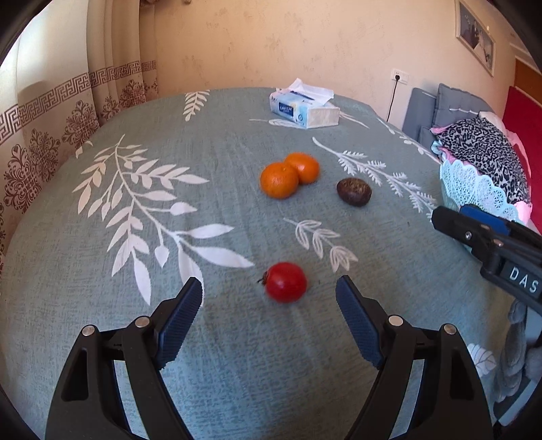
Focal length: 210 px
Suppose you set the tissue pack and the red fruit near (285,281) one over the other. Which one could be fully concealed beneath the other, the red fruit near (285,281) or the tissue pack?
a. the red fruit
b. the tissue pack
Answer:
a
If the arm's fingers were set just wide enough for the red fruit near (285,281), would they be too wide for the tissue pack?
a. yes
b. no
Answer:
b
